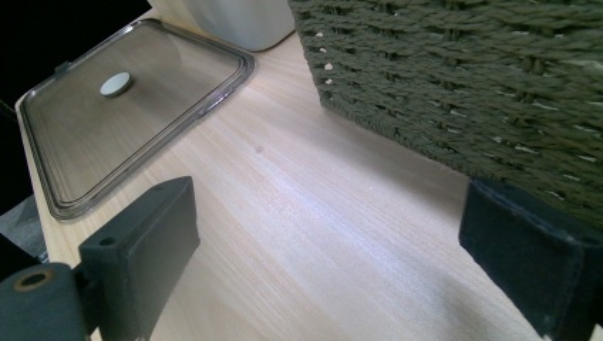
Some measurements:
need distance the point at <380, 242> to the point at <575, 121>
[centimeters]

8

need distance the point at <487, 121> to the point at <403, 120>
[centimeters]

4

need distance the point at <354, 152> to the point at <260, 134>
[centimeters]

7

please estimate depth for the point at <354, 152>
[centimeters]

18

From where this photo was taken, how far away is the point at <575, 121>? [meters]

0.10

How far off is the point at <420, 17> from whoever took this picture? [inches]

4

